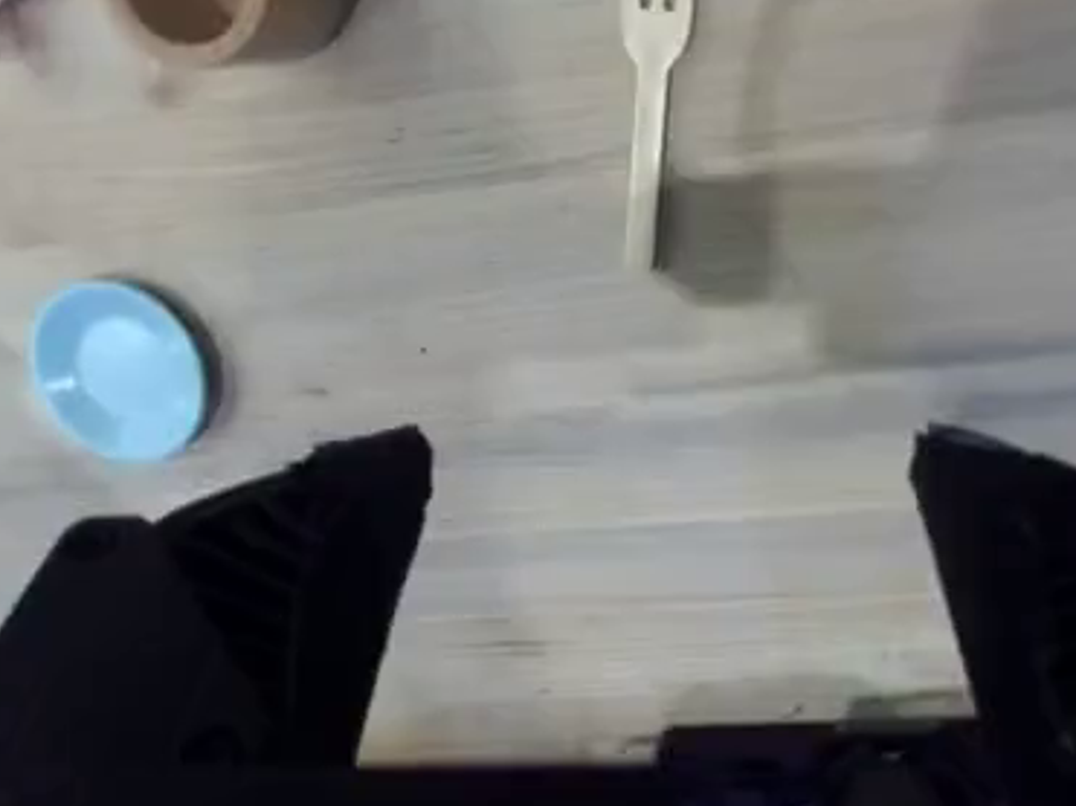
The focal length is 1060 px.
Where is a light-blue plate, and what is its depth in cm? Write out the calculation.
Pixel: (126, 369)
Edges: (49, 298), (192, 442)
Span in pixels = √((192 - 49)² + (442 - 298)²) = 203 px
Real span ≈ 8.2 cm
Distance = focal length · real span / span in pixels = 1060 · 8.2 / 203 = 42.8 cm
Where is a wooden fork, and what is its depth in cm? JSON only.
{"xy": [651, 88], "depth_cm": 37.7}
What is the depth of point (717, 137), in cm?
38.3
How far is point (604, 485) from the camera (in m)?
0.434
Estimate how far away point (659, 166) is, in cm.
38.7
